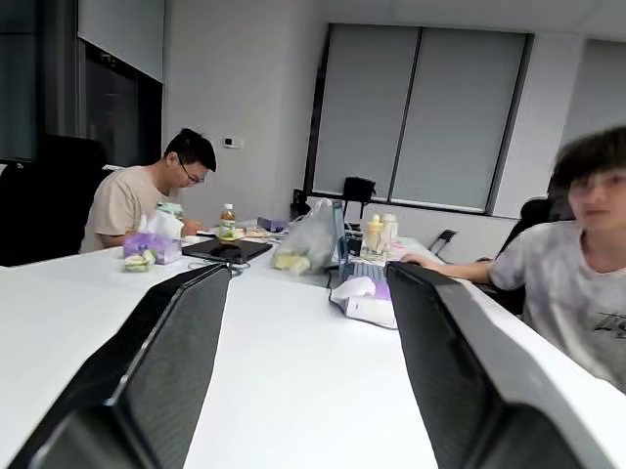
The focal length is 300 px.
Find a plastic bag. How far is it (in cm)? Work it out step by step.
Location: (309, 244)
Endpoints: (292, 272), (333, 211)
Size in pixels = sqrt((333 - 292)^2 + (272 - 211)^2) = 73 px
Real size: about 21.6 cm
Distance from the camera = focal length * real size / size in pixels = 300 * 21.6 / 73 = 88.8 cm
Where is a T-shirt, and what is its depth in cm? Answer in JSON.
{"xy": [574, 307], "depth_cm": 74.9}
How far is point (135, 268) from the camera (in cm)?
72.8
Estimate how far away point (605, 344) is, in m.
0.701
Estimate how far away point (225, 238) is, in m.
1.127
